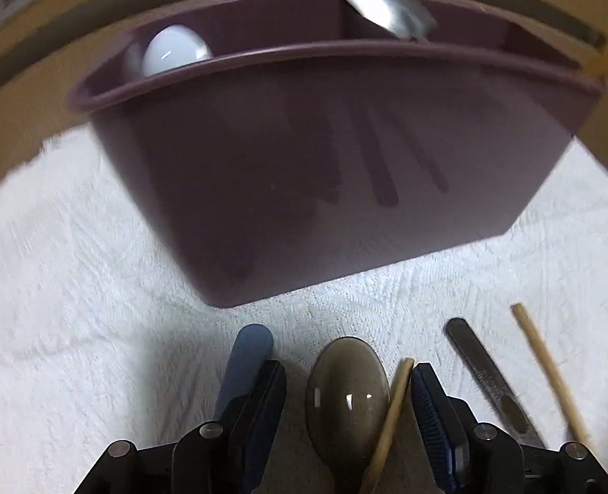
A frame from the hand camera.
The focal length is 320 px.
### Of the two, the dark spoon at (348, 396) and the white cloth at (84, 296), which one is farther back?
The white cloth.

### Distance from camera: which is greater, the spot at (564, 483) or the wooden chopstick at (382, 446)?
The wooden chopstick at (382, 446).

### please estimate depth for the purple caddy at (335, 165)
(in cm)
Around 8.2 centimetres.

